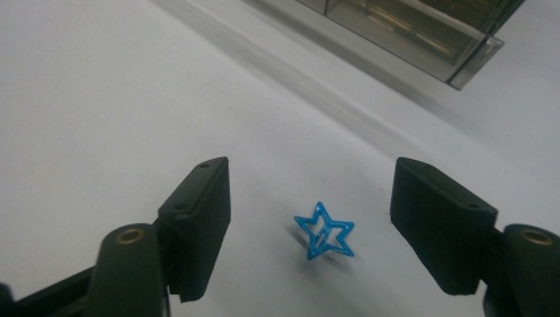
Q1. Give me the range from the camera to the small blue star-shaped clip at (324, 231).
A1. Depth: 138 millimetres.

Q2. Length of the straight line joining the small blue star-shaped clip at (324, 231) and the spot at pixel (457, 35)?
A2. About 103 millimetres apart.

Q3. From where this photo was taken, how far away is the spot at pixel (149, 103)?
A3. Depth: 166 millimetres.

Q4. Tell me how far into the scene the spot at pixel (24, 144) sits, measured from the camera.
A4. I'd say 151 millimetres.

